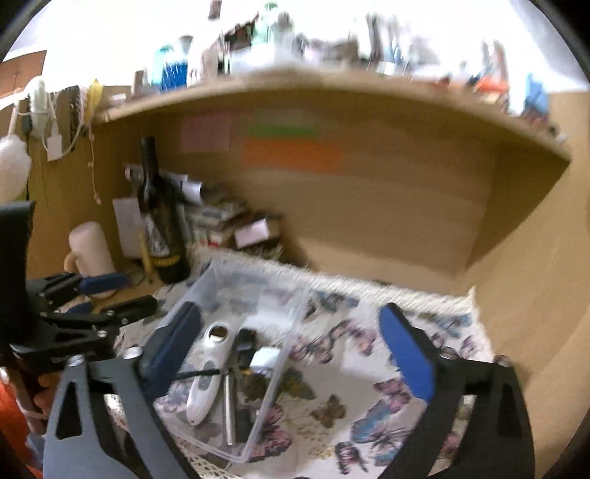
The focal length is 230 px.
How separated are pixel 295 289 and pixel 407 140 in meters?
0.34

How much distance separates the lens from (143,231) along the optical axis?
16.52 inches

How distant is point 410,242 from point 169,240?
473 mm

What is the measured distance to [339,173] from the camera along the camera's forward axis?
410 mm

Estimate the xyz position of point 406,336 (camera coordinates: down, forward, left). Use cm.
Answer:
(3.9, 8.2, -5.0)

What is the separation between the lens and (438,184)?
34.9cm

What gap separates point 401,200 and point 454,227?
0.13 m

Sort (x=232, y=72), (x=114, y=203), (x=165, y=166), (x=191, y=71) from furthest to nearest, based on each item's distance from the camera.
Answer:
1. (x=165, y=166)
2. (x=114, y=203)
3. (x=191, y=71)
4. (x=232, y=72)

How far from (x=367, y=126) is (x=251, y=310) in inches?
15.02

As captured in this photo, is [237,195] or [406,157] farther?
[237,195]

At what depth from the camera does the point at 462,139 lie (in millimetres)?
291

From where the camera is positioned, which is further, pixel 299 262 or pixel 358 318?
pixel 299 262

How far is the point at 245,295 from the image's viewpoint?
1.268 feet

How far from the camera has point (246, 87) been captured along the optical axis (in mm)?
191

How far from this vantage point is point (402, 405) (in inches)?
8.38

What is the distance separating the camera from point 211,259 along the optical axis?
44.7 centimetres

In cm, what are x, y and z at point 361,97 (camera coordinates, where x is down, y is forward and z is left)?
(-16.7, 21.0, -8.2)
